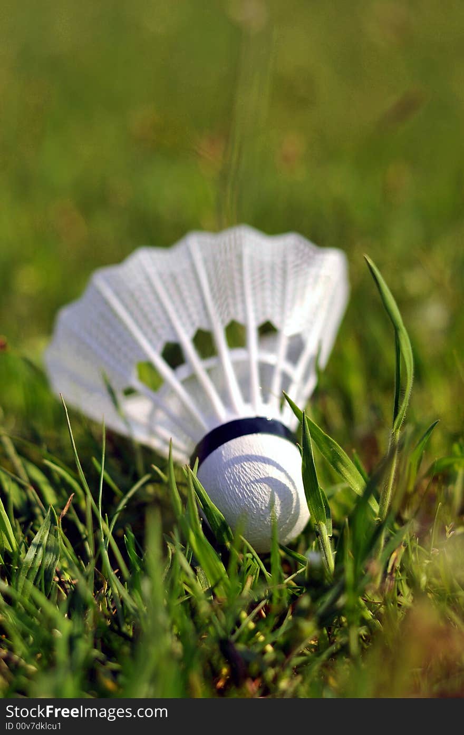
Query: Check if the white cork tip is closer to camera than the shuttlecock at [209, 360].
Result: Yep.
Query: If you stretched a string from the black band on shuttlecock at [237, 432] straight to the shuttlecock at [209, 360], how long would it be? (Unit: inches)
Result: About 1.4 inches.
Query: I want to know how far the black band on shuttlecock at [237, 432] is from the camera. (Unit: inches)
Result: About 8.8 inches.
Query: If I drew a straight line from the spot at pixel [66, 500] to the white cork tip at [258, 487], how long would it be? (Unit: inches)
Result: About 2.0 inches.
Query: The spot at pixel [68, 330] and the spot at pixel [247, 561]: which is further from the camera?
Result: The spot at pixel [68, 330].
